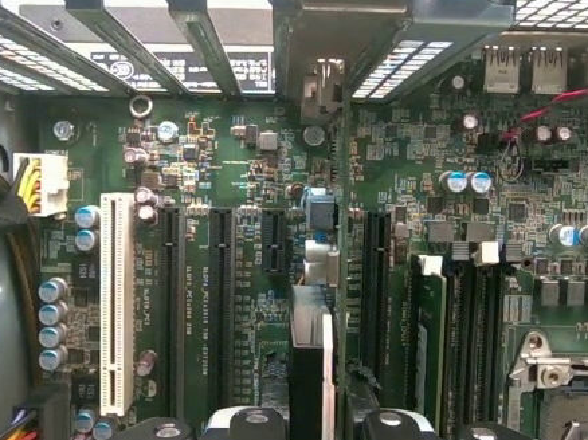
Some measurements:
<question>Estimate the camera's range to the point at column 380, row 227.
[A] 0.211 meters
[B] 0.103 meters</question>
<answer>[A]</answer>
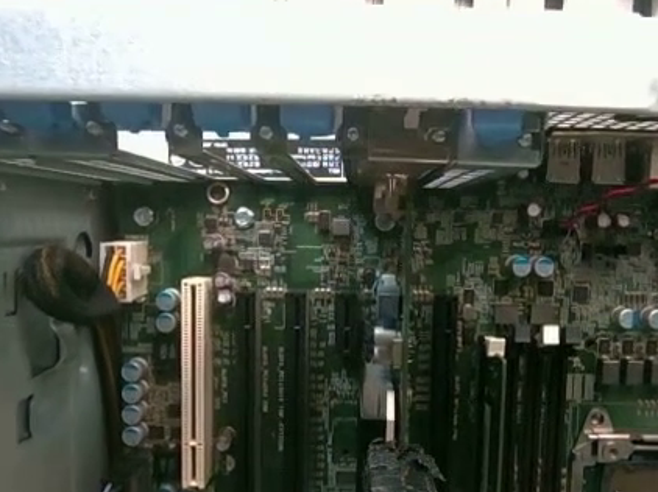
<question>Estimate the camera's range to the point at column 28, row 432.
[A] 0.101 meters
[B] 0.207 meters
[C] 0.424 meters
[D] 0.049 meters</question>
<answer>[B]</answer>
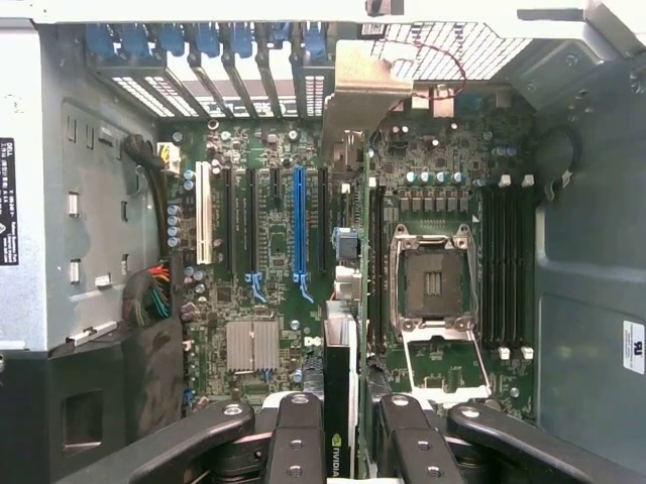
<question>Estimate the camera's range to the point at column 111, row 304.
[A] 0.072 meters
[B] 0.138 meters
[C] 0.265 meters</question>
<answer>[C]</answer>
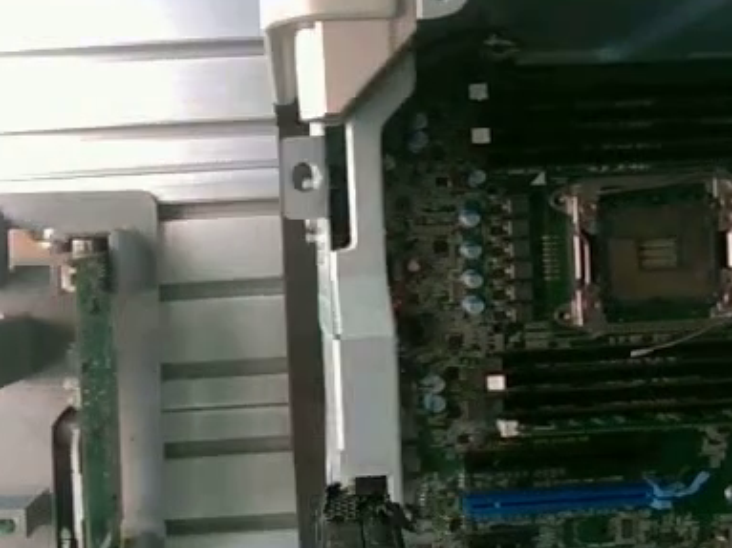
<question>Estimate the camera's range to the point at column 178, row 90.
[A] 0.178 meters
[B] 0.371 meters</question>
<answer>[B]</answer>
